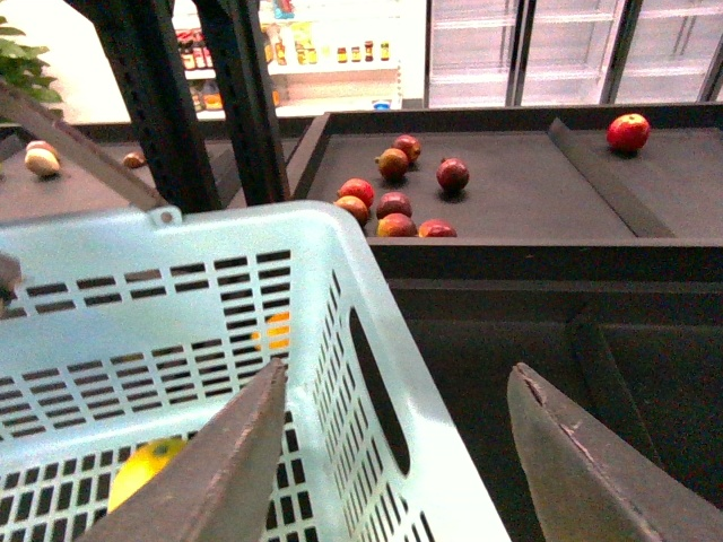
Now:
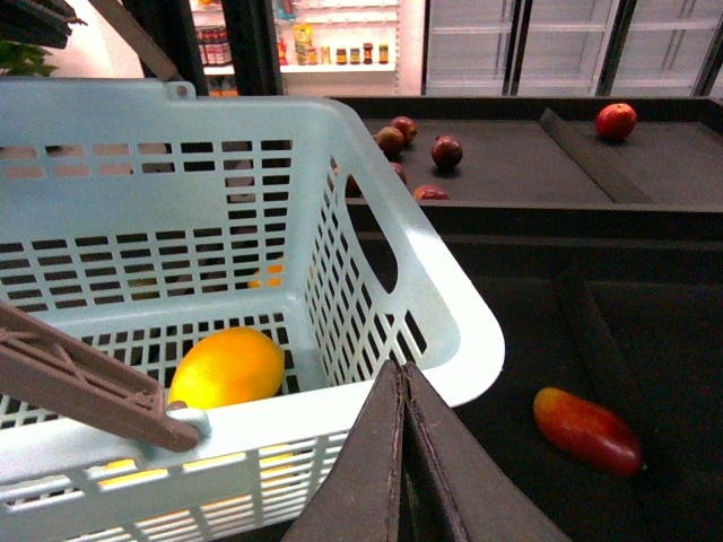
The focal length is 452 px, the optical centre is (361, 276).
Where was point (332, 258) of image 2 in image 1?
[339, 379]
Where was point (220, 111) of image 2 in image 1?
[210, 232]
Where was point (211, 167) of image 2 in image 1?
[205, 285]
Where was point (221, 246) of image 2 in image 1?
[222, 354]
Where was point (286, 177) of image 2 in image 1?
[286, 285]
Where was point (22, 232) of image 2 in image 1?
[11, 367]
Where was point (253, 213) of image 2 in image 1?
[253, 322]
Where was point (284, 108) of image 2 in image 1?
[277, 222]
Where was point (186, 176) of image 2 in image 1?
[179, 296]
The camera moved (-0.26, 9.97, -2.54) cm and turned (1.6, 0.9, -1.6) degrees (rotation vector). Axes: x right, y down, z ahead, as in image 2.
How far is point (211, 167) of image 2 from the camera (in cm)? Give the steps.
In image 1: (205, 285)
Lens distortion: small
Corrected for the turn = (205, 285) rotated by (-1.6, -0.9, 1.6) degrees = (197, 293)
Parallax in y = 293 - 167 = 126 px
Pixels from centre = 293 - 276 = 17 px
Depth = (focal length · move down - pixels from centre · move ahead) / parallax = (452 · 9.97 - 17 · (-2.54)) / 126 = (4506.44 - (-43.18)) / 126 = 4549.62 / 126 = 36.1 cm
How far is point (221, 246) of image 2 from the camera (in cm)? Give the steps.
In image 1: (222, 354)
Lens distortion: small
Corrected for the turn = (222, 354) rotated by (-1.6, -0.9, 1.6) degrees = (211, 363)
Parallax in y = 363 - 246 = 117 px
Pixels from centre = 363 - 276 = 87 px
Depth = (focal length · move down - pixels from centre · move ahead) / parallax = (452 · 9.97 - 87 · (-2.54)) / 117 = (4506.44 - (-220.98)) / 117 = 4727.42 / 117 = 40.4 cm
